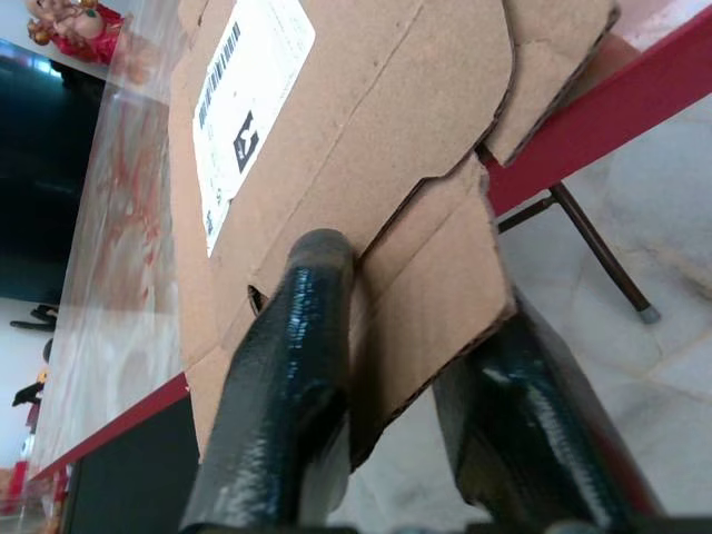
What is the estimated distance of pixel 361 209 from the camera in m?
0.10

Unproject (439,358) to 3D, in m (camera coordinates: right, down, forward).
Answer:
(0.012, 0.014, 0.065)

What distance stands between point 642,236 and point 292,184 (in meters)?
0.80

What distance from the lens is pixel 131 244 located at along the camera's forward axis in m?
0.29

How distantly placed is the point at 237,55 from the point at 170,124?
0.323 feet

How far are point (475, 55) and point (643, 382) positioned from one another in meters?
0.79

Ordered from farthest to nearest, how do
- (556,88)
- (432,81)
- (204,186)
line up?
(204,186) > (432,81) > (556,88)

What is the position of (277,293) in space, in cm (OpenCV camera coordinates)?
(-1.2, 0.5, 7.2)

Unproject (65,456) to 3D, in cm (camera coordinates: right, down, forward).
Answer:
(-21.7, 14.8, 33.6)

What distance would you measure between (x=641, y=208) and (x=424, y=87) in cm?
82.4

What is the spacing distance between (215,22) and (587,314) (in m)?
0.78

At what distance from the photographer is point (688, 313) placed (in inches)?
26.82

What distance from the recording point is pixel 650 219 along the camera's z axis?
752 mm

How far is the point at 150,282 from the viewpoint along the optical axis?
24.3 cm

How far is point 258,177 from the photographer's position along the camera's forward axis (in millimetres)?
149

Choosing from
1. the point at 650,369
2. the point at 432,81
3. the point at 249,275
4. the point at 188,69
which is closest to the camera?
the point at 432,81

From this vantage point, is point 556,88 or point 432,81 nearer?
point 556,88

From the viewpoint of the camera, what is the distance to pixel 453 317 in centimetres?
6.6

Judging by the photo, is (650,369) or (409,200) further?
(650,369)

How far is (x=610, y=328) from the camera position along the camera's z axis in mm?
764

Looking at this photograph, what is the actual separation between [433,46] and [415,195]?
0.104 feet

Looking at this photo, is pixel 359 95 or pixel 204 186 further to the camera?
pixel 204 186

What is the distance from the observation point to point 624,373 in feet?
2.40
